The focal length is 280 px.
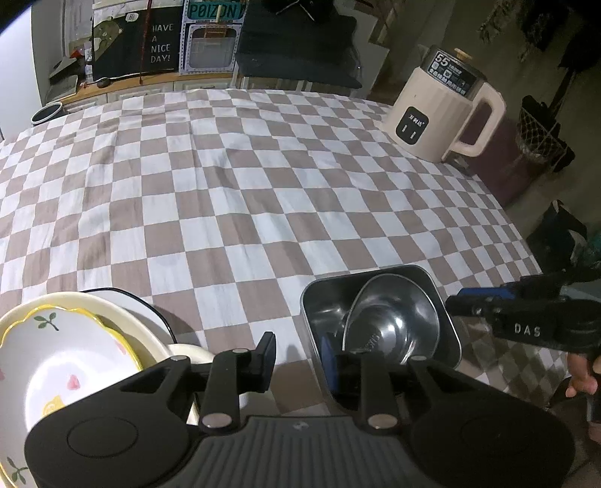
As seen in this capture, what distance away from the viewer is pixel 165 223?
0.864 feet

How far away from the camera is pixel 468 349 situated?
278 millimetres

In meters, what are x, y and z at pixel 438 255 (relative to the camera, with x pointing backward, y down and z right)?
(-0.344, -0.024, 0.186)

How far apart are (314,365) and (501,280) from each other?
0.34 meters

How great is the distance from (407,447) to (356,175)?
1.259 feet

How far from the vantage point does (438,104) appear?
376 mm

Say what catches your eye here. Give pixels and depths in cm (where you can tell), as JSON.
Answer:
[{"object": "table", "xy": [225, 188], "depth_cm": 30.7}, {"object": "square steel dish", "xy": [432, 285]}]

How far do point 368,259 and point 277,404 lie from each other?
18.3 cm

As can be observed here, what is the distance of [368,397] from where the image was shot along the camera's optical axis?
0.07 m

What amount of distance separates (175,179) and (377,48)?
2.32m

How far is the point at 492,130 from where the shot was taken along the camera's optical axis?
1.214 ft

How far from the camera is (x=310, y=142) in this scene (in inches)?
15.62

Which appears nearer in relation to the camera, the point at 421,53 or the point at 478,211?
the point at 478,211

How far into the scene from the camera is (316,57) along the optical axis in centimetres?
157.1

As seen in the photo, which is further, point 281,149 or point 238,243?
point 281,149

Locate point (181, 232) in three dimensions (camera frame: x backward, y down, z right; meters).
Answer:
(-0.263, -0.041, -0.119)

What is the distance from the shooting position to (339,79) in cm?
155.0

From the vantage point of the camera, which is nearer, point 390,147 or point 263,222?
point 263,222
